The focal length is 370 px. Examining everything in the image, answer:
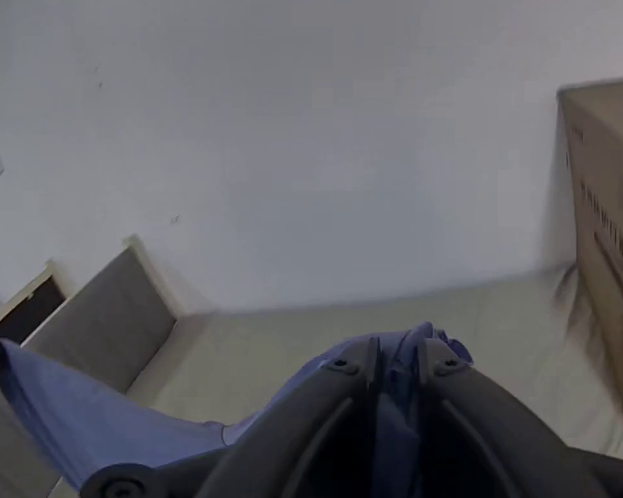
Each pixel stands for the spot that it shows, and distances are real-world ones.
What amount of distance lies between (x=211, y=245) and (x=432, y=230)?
740 millimetres

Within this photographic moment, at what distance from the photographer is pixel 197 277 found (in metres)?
1.371

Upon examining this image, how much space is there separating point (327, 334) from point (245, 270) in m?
0.366

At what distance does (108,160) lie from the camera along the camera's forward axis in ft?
4.050

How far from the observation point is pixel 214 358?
3.919 feet

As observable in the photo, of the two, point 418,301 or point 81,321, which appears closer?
point 418,301

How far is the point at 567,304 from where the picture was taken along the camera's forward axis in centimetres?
77.6

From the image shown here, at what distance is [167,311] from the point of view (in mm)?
1549

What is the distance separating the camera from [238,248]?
48.07 inches

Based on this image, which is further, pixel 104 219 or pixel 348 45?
pixel 104 219

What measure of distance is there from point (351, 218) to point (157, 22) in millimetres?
819

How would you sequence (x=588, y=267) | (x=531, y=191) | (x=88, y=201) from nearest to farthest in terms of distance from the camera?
(x=588, y=267)
(x=531, y=191)
(x=88, y=201)

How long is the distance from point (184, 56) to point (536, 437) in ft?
3.681

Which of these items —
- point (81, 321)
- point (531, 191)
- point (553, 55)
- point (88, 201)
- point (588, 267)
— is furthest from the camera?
point (88, 201)

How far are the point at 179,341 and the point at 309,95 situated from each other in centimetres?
102.6

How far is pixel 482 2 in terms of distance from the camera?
619 mm

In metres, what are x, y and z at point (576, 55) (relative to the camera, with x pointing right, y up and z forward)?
(0.593, 0.435, 0.600)

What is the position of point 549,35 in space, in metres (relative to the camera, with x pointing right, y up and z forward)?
(0.521, 0.476, 0.600)

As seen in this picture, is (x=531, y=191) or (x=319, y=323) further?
(x=319, y=323)

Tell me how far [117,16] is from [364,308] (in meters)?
1.219

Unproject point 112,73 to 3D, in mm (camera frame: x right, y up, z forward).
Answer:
(-697, 541, 1039)

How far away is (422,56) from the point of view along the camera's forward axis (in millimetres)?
732

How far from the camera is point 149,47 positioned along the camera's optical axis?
0.945 m
